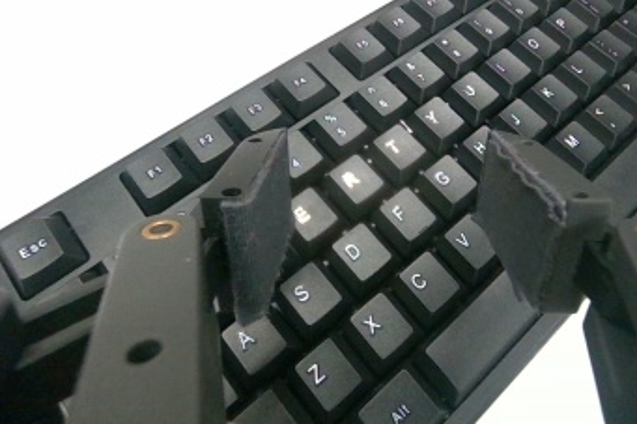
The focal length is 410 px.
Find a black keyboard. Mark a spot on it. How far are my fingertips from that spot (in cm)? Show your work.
Where the fingertips would meet: pixel (376, 182), depth: about 10.8 cm
Black keyboard: pixel (587, 64), depth: about 15.4 cm
Forward = object depth - fingertip depth = 15.4 - 10.8 = 4.6 cm
Right of the fingertips: about 8.3 cm
Down from the fingertips: about -4.7 cm
Distance = sqrt(forward^2 + right^2 + down^2) = sqrt(4.6^2 + 8.3^2 + (-4.7)^2) = 10.6 cm
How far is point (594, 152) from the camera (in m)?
0.139
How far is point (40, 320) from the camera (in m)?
0.065
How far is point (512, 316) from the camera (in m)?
0.116
